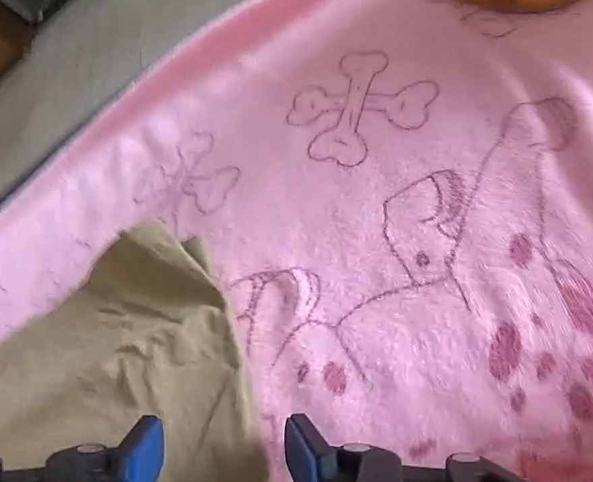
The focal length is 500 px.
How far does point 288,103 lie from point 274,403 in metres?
0.149

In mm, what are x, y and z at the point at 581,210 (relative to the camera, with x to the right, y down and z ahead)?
(101, -14, 158)

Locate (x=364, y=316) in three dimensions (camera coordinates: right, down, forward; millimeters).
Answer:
(25, 27, 183)

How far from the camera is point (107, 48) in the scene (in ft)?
4.506

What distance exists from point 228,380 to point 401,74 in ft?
0.517

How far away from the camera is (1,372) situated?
0.846ft

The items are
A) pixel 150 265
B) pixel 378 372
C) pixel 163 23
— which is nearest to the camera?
pixel 378 372

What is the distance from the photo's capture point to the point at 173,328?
0.208 meters

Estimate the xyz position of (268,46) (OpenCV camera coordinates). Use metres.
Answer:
(-0.014, -0.115, 0.280)

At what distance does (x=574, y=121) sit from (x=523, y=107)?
0.89 inches

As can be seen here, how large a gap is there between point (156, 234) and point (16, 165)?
142.2 centimetres

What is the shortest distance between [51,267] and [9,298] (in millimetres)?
51

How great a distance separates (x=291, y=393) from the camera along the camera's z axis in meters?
0.183

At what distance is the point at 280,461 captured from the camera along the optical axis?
0.171 metres

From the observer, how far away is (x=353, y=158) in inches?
8.53

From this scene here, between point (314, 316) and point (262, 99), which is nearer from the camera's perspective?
point (314, 316)

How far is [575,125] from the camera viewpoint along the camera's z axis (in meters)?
0.170

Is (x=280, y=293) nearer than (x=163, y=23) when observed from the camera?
Yes

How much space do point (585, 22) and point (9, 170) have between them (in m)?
1.591

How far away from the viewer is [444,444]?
0.148 meters

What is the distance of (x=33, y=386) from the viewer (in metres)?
0.232

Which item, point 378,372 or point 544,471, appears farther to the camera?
point 378,372

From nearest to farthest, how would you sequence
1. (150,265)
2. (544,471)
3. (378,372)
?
(544,471) < (378,372) < (150,265)
